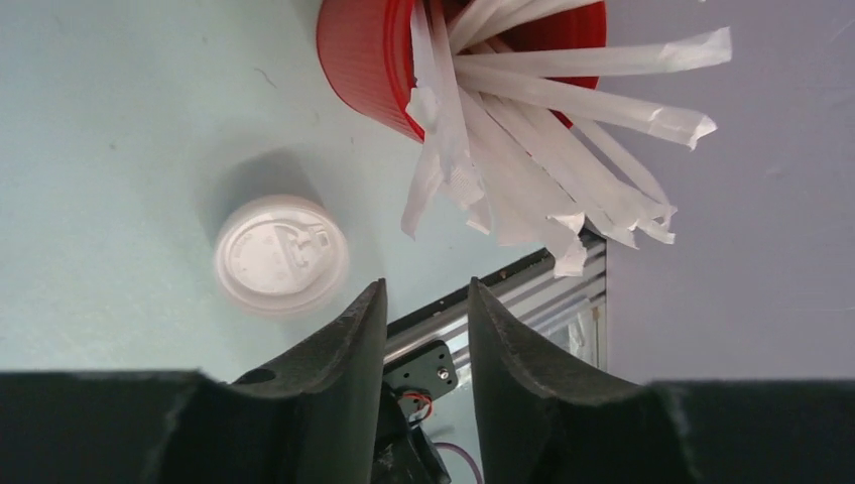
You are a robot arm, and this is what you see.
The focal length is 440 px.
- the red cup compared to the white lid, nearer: red cup
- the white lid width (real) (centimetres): 9
